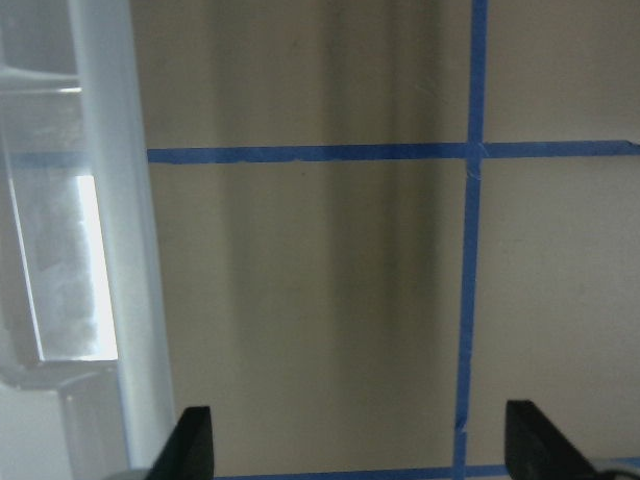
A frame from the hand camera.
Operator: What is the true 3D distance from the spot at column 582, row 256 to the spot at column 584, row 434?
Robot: Roughly 14.1 centimeters
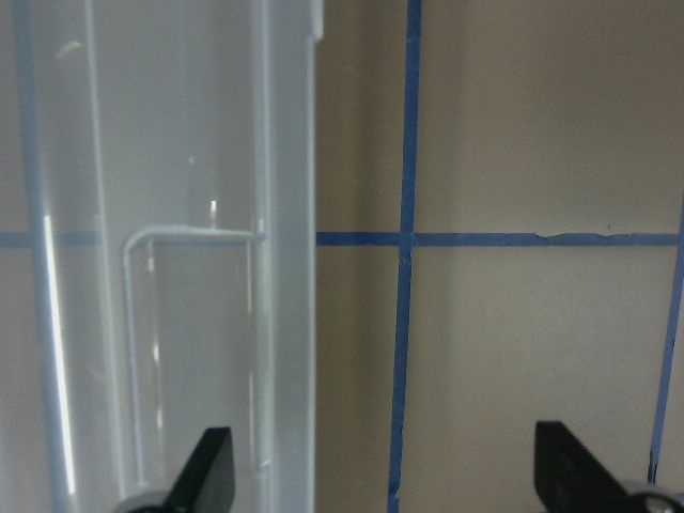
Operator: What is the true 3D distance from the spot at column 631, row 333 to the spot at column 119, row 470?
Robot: Roughly 40.4 centimeters
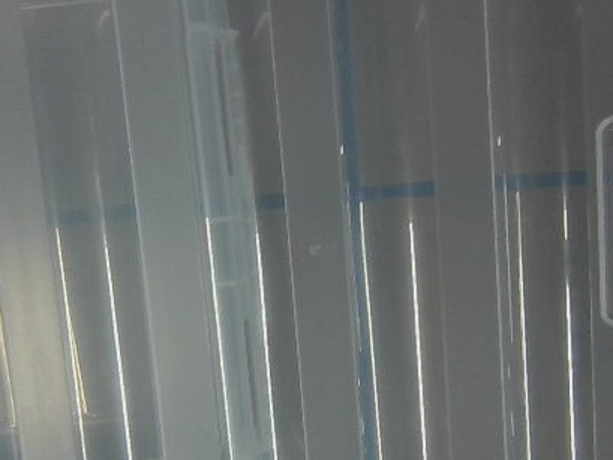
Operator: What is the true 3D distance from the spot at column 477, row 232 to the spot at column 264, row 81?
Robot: Roughly 17.3 centimeters
